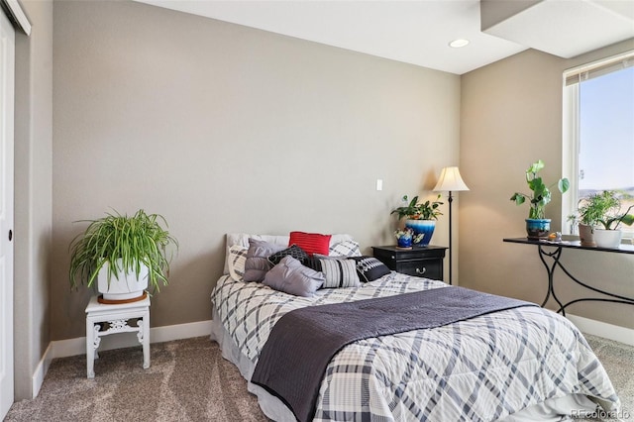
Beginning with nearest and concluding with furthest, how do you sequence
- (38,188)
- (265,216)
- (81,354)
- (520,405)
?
(520,405) < (38,188) < (81,354) < (265,216)

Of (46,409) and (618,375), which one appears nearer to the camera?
(46,409)

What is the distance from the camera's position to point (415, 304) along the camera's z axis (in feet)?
6.91

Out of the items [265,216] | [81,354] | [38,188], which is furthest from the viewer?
[265,216]

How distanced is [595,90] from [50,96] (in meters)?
4.31

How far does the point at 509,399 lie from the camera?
1.68 meters

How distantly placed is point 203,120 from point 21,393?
7.00 ft

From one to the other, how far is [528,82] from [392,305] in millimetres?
2944

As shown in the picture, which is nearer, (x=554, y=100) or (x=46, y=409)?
(x=46, y=409)

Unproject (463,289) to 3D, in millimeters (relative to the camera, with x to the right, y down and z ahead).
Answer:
(951, 513, 2457)

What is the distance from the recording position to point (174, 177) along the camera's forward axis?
299 cm

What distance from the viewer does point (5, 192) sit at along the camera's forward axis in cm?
192

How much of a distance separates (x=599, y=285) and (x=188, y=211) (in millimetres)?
3490

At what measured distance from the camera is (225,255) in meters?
3.18

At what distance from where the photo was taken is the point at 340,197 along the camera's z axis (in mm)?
3727

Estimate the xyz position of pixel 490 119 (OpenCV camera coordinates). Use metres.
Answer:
(1.89, -0.99, 4.09)

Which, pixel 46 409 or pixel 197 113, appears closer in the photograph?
pixel 46 409

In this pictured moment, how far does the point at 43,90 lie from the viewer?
2.38m

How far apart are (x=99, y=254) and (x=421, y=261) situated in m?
2.73

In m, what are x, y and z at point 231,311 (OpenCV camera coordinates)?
(-0.57, 0.67, 2.52)

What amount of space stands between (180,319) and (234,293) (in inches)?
29.3

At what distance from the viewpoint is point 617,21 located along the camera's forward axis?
2.71m

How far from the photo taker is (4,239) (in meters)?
1.92
